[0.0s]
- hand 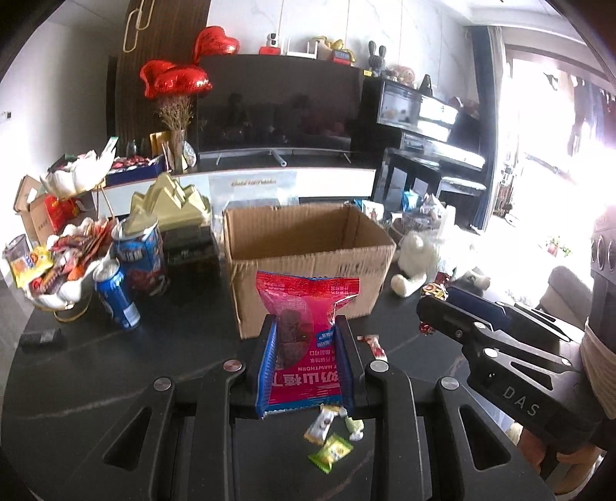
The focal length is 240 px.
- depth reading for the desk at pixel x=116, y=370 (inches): 10
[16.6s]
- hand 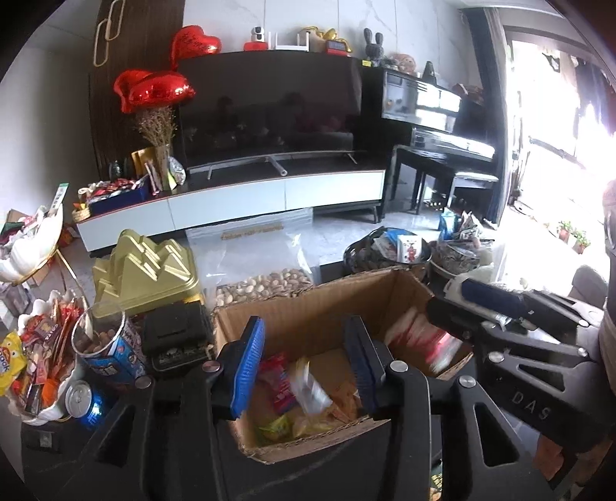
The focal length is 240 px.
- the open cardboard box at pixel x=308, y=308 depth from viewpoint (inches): 11
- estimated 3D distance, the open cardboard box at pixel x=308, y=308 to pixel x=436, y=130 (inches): 59
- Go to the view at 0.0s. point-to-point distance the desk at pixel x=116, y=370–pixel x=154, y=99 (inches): 63
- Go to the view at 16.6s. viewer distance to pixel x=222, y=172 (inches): 52
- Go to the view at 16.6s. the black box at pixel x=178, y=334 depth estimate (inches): 11
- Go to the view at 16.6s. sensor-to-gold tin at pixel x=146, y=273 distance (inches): 12
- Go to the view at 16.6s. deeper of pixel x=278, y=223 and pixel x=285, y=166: pixel x=285, y=166
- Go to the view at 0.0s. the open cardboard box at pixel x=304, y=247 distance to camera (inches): 18
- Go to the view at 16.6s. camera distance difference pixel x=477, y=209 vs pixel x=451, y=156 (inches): 17
